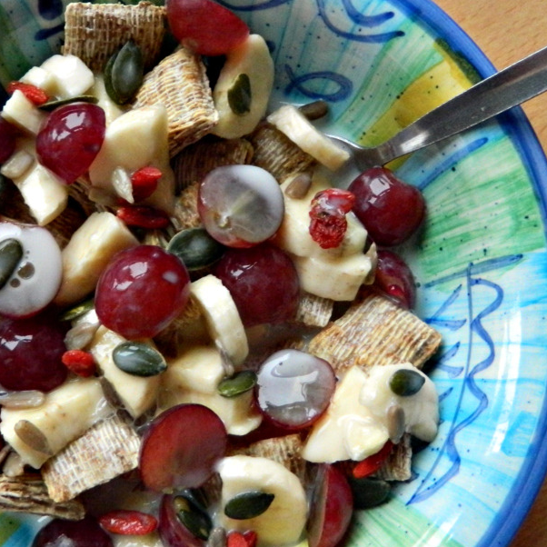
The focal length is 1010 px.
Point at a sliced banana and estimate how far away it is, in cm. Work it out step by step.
Pixel: (253, 84)
Edges: (229, 138), (258, 34)
Size in pixels = √((258 - 229)² + (138 - 34)²) = 108 px
Actual size ≈ 2.8 cm
Depth = focal length × actual size / size in pixels = 1010 × 2.8 / 108 = 26.2 cm
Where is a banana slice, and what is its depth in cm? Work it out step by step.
Pixel: (271, 482)
Edges: (226, 457), (299, 538)
Size in pixels = √((299 - 226)² + (538 - 457)²) = 109 px
Actual size ≈ 2.7 cm
Depth = focal length × actual size / size in pixels = 1010 × 2.7 / 109 = 25.0 cm
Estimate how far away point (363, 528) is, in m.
0.256
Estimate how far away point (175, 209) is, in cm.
26.7
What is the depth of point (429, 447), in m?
0.257
